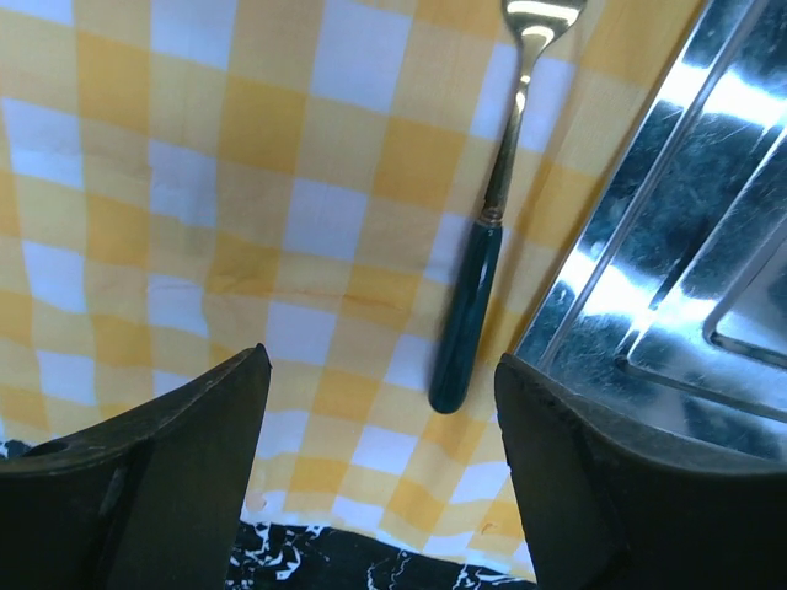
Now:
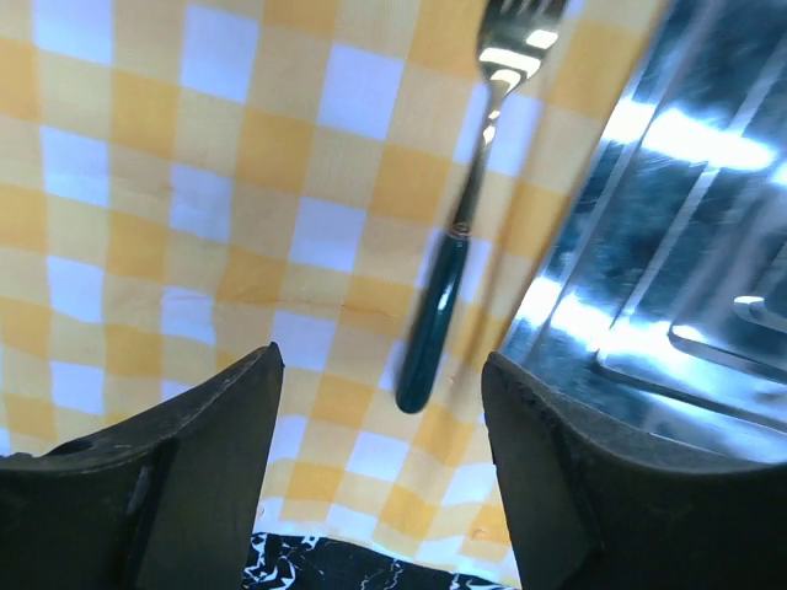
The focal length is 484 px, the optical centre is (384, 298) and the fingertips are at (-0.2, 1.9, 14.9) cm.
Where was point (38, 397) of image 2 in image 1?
[28, 387]
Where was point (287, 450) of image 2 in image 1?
[288, 444]
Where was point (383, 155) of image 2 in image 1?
[387, 129]
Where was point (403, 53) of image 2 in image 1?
[411, 6]
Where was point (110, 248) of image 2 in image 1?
[88, 233]
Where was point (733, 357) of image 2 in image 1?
[774, 356]
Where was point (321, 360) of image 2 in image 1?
[322, 354]
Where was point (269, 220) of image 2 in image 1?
[260, 204]
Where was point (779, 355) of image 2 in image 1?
out of view
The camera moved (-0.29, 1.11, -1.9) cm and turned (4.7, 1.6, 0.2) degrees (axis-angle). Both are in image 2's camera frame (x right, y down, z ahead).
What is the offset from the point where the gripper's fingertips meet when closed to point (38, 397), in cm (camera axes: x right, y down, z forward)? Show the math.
Match in image 1: (28, 387)
Lens distortion: small
Corrected for the turn = (28, 387) rotated by (-4.7, -1.6, -0.2) degrees = (0, 433)
Parallax in x = 0 - 38 = -38 px
Pixels from centre = 0 - 384 = -384 px
Depth = (focal length * move right - pixels from centre * move ahead) / parallax = (484 * (-0.29) - (-384) * (-1.9)) / (-38) = (-140.36 - 729.6) / (-38) = -869.96 / (-38) = 22.9 cm
Right of the camera: about -16.6 cm
Down from the camera: about 4.8 cm
From the fingertips = (right, down, depth) - fingertips = (-16.6, 4.8, 22.9) - (-0.2, 1.9, 14.9) = (-16.4, 2.9, 8.0) cm
Between the fingers? no
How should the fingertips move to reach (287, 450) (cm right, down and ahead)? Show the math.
Match in image 1: (288, 444)
Lens distortion: small
Corrected for the turn = (288, 444) rotated by (-4.7, -1.6, -0.2) degrees = (271, 490)
Parallax in y = 490 - 450 = 40 px
Pixels from centre = 490 - 298 = 192 px
Depth = (focal length * move down - pixels from centre * move ahead) / parallax = (484 * 1.11 - 192 * (-1.9)) / 40 = (537.24 - (-364.8)) / 40 = 902.04 / 40 = 22.6 cm
Right of the camera = (x - centre x) * depth / focal length = (287 - 384) * 22.6 / 484 = -4.5 cm
Down from the camera = (y - centre y) * depth / focal length = (450 - 298) * 22.6 / 484 = 7.1 cm
From the fingertips = (right, down, depth) - fingertips = (-4.5, 7.1, 22.6) - (-0.2, 1.9, 14.9) = (-4.3, 5.2, 7.7) cm
Between the fingers? no
